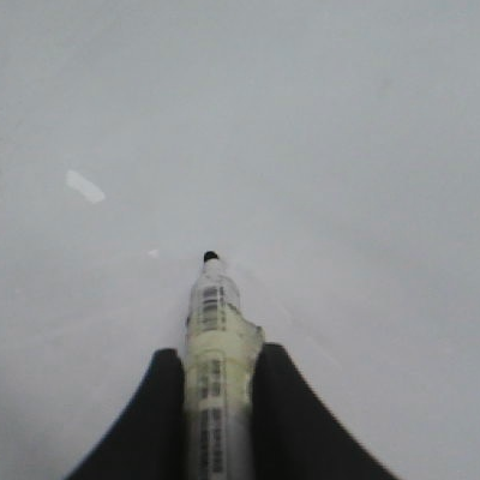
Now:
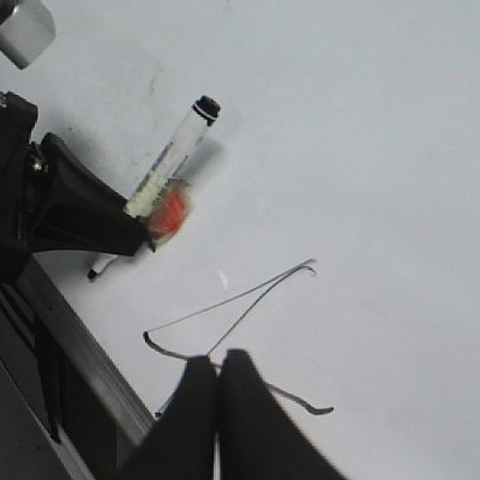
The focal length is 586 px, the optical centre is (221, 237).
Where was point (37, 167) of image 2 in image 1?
moved
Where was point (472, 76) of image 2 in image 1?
out of view
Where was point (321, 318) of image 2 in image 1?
hidden
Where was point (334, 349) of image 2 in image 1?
hidden
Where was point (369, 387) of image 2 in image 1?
hidden
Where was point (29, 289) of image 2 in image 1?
out of view
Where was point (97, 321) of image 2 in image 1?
out of view
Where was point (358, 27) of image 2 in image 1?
out of view
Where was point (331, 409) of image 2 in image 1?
hidden
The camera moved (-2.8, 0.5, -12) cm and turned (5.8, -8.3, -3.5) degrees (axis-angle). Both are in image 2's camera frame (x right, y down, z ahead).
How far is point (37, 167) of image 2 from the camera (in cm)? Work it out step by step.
Same point in image 1: it moved, so can't triangulate
Depth ≈ 29.4 cm
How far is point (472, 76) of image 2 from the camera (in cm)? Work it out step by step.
Same point in image 1: out of view, so can't triangulate
Depth ≈ 29.2 cm
